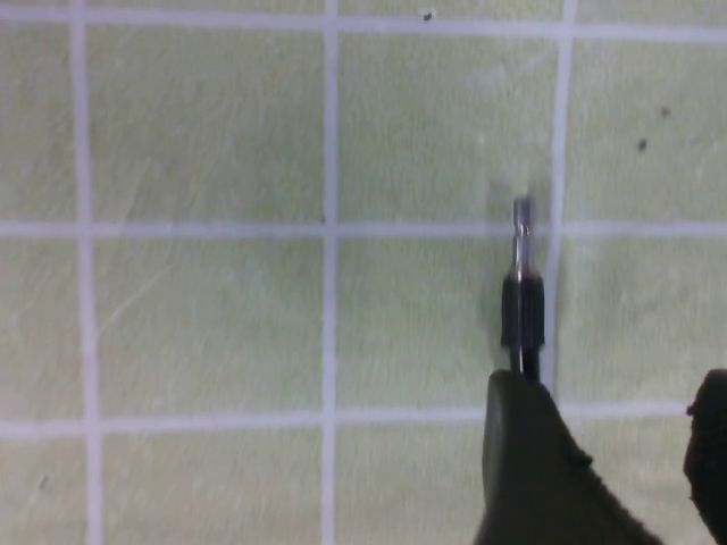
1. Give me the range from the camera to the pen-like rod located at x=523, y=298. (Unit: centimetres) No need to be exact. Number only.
15
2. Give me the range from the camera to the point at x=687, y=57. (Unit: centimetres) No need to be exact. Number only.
15
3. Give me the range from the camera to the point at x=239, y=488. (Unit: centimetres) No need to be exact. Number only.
15
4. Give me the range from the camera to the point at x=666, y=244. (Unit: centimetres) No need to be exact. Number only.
16
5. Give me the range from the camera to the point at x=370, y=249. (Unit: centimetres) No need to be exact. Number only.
15
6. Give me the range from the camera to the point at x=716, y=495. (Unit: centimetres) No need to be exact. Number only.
11
